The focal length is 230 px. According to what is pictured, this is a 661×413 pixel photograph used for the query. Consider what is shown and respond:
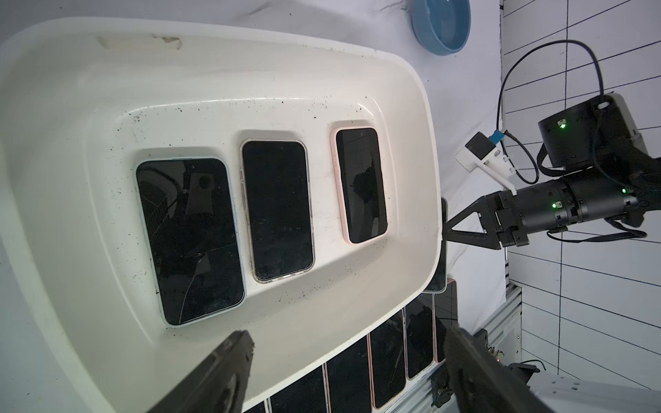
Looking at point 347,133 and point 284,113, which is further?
point 347,133

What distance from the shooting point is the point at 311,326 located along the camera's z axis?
10.52 inches

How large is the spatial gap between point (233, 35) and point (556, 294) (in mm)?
816

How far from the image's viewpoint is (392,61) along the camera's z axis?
248 millimetres

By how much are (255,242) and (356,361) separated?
0.770 ft

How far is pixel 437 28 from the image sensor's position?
39.2 centimetres

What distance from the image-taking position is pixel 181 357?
0.23 meters

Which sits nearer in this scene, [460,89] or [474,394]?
[474,394]

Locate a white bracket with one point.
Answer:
[501, 164]

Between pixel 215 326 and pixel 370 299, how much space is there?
18.5 cm

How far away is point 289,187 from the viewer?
27.1 cm

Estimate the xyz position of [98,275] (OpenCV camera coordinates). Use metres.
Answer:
(-0.194, 0.052, 0.186)

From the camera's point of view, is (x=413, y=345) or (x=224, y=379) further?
(x=413, y=345)

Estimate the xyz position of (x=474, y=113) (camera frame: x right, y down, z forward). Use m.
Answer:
(0.282, -0.182, 0.484)

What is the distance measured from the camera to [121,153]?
0.20m

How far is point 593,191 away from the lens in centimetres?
24.1

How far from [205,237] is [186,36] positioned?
0.499ft

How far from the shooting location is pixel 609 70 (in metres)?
0.44
